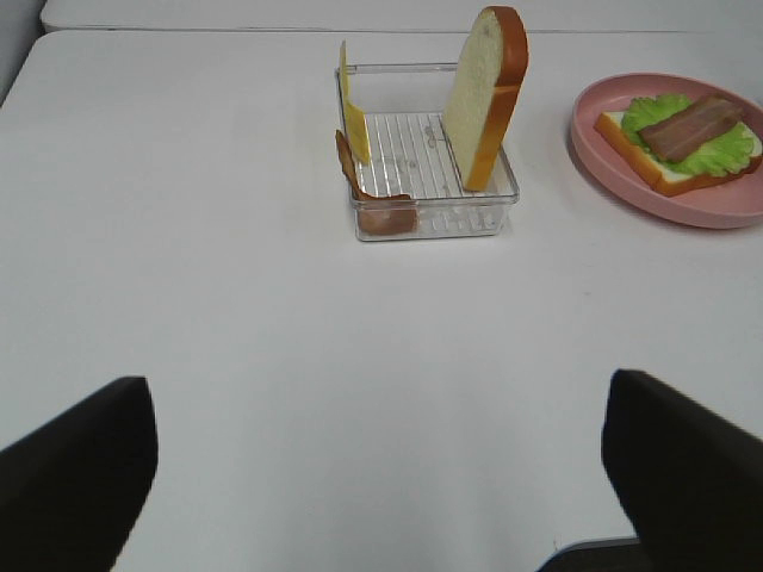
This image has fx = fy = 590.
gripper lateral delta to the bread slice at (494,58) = 9.4 cm to the right.
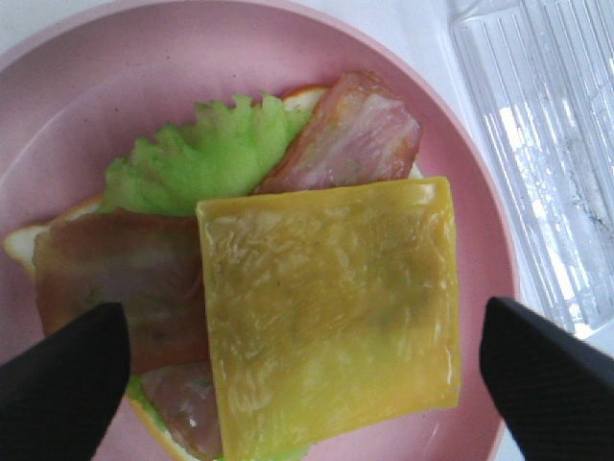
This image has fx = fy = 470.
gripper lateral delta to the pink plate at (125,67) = 5.8 cm to the left.
